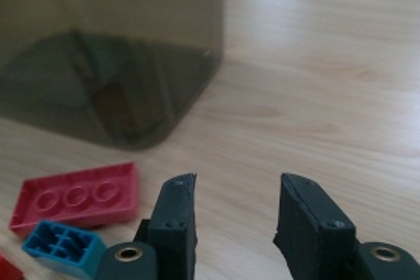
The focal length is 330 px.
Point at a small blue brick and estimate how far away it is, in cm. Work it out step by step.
Position in the image: (64, 247)
Edge pixels: (56, 268), (71, 227)
Size in the image = √((71 - 56)² + (268 - 227)²) = 44 px
Physical size ≈ 2.0 cm
Distance from the camera = focal length × physical size / size in the image = 330 × 2.0 / 44 = 15.0 cm
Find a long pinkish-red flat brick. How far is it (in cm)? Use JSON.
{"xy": [77, 195], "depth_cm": 17.9}
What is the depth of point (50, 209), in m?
0.17
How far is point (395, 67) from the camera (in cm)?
22.5
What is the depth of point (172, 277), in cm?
7.3
